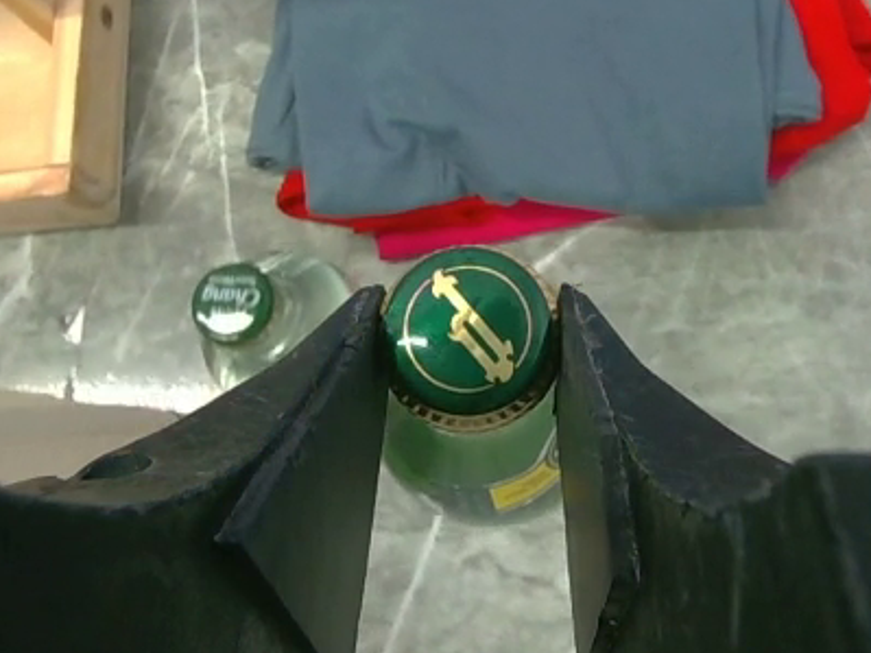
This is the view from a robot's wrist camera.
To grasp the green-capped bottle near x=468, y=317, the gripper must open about 24 millimeters.
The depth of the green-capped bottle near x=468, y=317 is 128 millimeters.
